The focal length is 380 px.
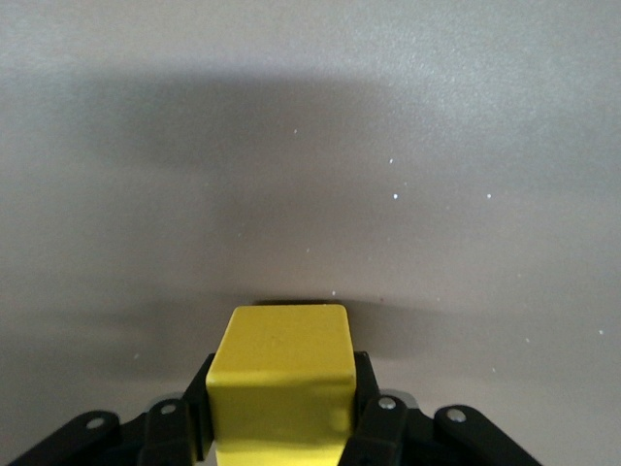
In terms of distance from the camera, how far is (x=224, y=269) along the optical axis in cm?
16.8

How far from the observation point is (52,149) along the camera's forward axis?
15.5cm

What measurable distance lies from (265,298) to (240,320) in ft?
0.069

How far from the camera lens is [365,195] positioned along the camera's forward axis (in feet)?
0.505

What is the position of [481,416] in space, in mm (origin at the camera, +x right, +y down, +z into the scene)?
(48, 52, 107)

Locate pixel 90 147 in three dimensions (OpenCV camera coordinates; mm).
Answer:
(-92, -36, 154)

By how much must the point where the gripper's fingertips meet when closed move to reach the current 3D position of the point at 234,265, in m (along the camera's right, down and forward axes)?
(-0.024, -0.046, 0.003)

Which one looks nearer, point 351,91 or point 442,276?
point 351,91

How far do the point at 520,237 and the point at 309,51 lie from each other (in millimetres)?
113

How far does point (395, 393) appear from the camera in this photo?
179 millimetres

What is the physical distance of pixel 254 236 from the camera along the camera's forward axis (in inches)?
6.38

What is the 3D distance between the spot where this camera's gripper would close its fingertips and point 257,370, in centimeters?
4.4

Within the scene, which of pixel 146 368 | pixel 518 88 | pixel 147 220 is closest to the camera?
pixel 518 88

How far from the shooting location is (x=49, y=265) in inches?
6.78

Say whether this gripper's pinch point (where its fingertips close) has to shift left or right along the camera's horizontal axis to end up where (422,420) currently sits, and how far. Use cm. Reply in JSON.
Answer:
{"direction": "right", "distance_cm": 4.4}

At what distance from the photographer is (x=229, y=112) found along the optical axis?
0.480ft

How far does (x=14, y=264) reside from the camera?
17.3 centimetres

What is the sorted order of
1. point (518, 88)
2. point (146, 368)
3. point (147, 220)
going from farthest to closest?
point (146, 368)
point (147, 220)
point (518, 88)

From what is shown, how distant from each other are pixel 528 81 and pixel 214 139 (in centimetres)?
12.0

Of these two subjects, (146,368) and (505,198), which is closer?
(505,198)

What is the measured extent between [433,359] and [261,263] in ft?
0.305

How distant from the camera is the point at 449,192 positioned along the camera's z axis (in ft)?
0.497

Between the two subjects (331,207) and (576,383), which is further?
(576,383)

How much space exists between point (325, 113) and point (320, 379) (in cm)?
9.6

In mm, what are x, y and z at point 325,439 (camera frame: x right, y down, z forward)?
(4, 68, 124)

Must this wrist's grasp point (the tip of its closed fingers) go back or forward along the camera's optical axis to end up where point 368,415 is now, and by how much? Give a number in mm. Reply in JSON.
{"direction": "back", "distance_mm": 54}

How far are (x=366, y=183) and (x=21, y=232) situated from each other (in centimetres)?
15.5
